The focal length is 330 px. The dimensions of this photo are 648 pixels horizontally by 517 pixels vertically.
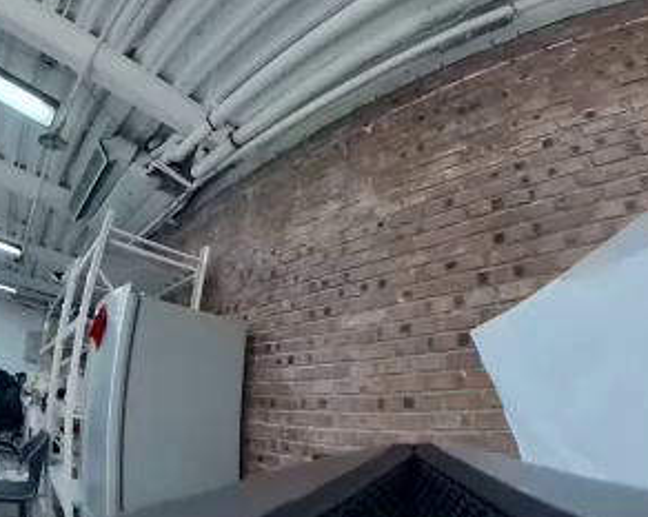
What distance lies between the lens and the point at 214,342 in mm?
1361

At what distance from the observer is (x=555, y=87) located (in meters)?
0.892

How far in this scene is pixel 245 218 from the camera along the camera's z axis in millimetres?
1989

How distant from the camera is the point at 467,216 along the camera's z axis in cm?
98.9

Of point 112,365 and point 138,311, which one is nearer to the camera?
point 112,365

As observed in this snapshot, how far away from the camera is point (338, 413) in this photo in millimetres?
1095

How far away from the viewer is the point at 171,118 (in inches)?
78.37

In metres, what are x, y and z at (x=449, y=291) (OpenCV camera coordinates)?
(0.375, 0.101, 0.951)

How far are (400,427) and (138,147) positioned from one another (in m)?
2.610

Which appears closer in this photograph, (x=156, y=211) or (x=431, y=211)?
(x=431, y=211)

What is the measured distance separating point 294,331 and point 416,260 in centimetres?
60.4

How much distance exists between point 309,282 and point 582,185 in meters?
1.066

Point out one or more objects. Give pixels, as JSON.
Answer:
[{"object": "sheet", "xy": [642, 365]}]

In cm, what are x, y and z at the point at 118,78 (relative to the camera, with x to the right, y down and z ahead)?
(-121.1, -101.4, 173.9)

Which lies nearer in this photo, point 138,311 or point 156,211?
point 138,311

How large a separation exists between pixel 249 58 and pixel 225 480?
208.2 cm

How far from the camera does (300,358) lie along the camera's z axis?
1306 mm

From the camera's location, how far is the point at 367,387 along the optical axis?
104.9cm
